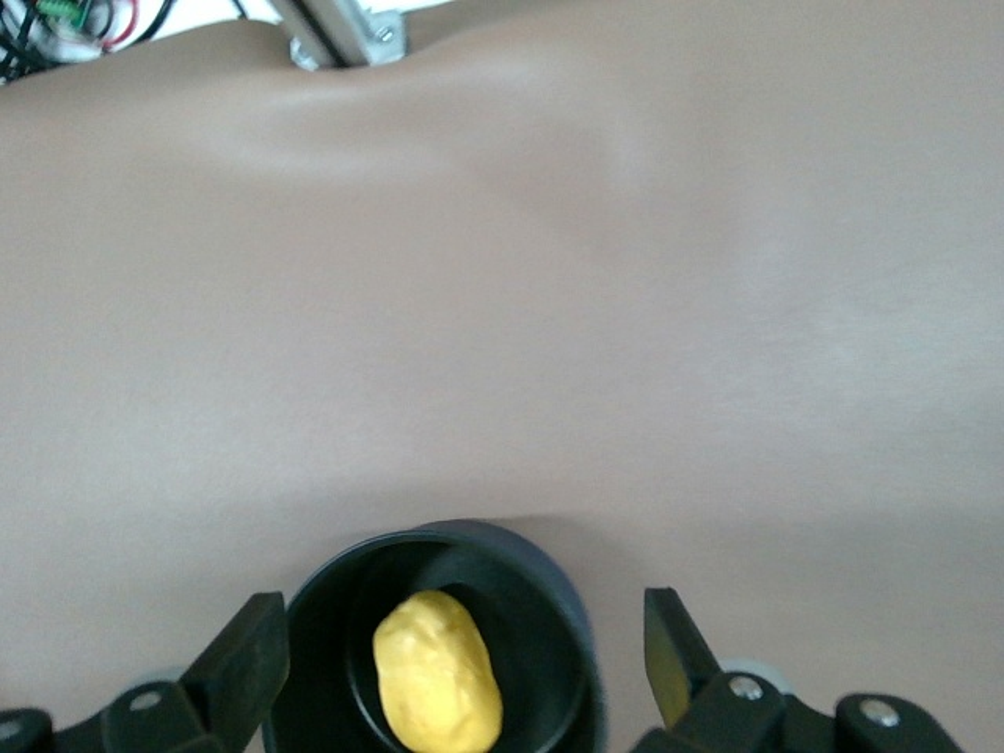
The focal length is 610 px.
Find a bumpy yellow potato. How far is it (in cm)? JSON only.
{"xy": [441, 697], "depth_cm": 31.3}
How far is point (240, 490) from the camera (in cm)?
40.4
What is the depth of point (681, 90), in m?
0.38
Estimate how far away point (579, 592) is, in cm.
36.3
